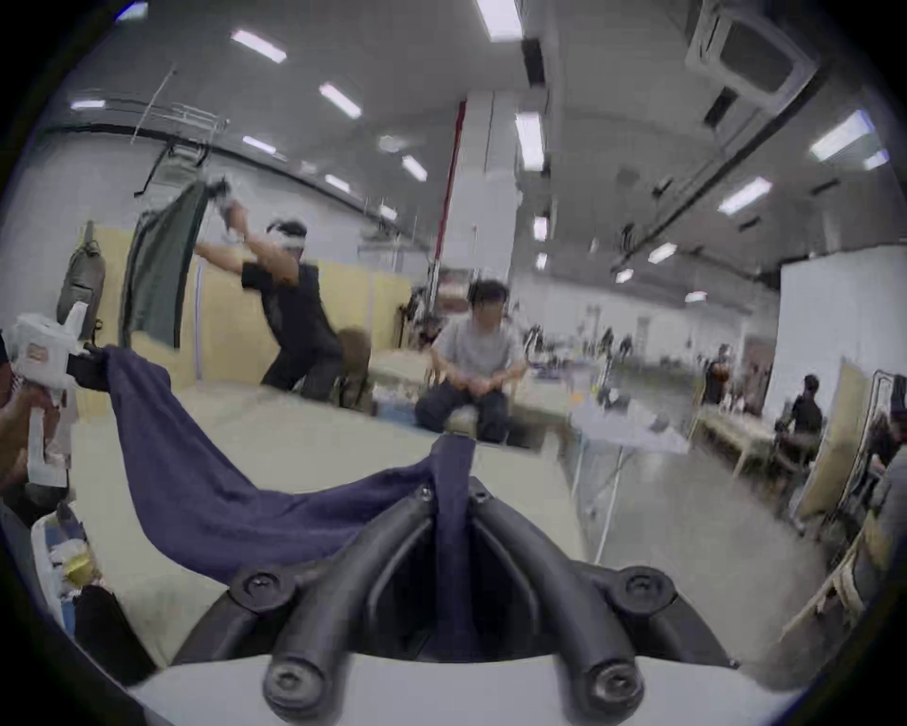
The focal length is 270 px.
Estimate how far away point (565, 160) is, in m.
5.099
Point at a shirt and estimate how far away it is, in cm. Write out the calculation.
Pixel: (480, 354)
Endpoints: (437, 338), (522, 359)
Apparent size = sqrt((522 - 437)^2 + (359 - 338)^2) = 88 px
Physical size ≈ 54.5 cm
Depth = focal length * physical size / apparent size = 270 * 54.5 / 88 = 167.2 cm
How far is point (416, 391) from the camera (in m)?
2.024
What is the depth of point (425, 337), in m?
3.484
